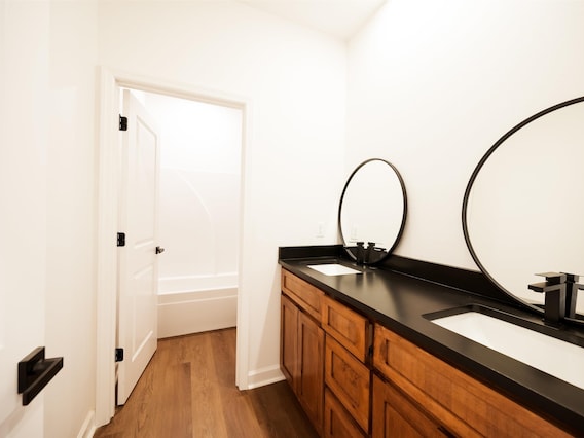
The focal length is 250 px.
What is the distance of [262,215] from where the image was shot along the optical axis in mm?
1883

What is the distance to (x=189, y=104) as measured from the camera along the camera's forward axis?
3.14 m

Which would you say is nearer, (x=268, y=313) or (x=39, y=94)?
(x=39, y=94)

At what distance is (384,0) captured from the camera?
173 centimetres

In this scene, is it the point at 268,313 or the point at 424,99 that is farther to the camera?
the point at 268,313

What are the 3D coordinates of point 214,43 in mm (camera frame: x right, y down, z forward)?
(-531, -1210, 1751)

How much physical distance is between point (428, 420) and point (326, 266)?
1.15m

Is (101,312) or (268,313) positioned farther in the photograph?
(268,313)

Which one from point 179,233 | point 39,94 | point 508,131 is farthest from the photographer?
point 179,233

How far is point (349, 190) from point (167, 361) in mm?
2093

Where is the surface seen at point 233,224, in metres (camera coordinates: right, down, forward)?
(-0.76, 0.07, 3.36)

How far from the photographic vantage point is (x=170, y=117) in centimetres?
309

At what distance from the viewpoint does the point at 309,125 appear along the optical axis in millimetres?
2027

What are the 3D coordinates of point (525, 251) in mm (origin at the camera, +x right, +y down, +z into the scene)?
(955, 132, 986)

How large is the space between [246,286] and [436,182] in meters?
1.42

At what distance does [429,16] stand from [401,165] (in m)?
0.85

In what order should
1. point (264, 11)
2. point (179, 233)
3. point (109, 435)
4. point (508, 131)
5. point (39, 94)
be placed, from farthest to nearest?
point (179, 233), point (264, 11), point (109, 435), point (508, 131), point (39, 94)

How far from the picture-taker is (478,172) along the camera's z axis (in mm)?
1157

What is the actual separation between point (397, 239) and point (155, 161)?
2.00 metres

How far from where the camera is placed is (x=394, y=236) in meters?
1.63

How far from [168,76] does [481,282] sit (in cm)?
212

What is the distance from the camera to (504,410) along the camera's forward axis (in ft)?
1.81

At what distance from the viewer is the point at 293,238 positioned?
199cm
